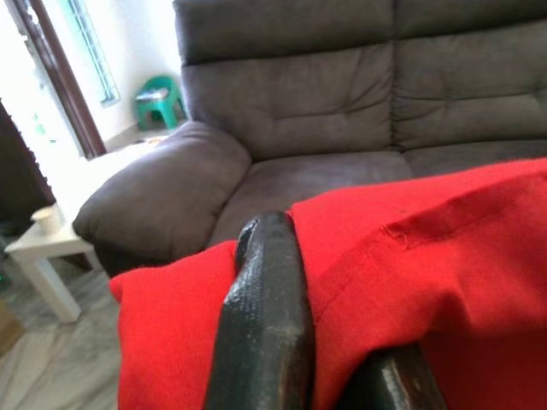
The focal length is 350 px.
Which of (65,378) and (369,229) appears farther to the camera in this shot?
(65,378)

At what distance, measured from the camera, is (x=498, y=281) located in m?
0.06

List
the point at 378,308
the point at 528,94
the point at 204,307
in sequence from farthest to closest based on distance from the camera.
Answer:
the point at 528,94, the point at 204,307, the point at 378,308

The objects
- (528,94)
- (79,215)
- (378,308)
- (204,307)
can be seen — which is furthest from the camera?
(528,94)

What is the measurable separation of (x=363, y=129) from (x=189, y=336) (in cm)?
98.4

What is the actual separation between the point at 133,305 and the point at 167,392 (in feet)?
0.08

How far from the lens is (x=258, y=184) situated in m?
0.91

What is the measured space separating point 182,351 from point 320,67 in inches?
39.65

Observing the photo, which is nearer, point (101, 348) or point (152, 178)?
point (152, 178)

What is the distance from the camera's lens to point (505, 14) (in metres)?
0.87

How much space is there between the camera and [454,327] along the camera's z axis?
6.0cm

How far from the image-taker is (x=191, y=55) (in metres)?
1.06

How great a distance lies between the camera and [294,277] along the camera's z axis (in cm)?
6.1

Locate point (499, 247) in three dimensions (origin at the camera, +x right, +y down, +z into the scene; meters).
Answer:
(0.041, 0.008, 0.063)

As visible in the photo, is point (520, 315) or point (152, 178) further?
point (152, 178)

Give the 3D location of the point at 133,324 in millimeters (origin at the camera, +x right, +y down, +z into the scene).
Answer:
(-35, 30, 86)

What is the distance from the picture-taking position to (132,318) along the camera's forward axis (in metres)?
0.09

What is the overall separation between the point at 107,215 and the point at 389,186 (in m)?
0.70

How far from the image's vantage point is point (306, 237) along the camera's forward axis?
0.237 ft

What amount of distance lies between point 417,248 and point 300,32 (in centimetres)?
101.3

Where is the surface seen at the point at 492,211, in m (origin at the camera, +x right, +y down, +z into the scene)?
(0.041, 0.001, 0.065)

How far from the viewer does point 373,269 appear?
0.06 meters

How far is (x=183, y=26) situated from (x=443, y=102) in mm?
775
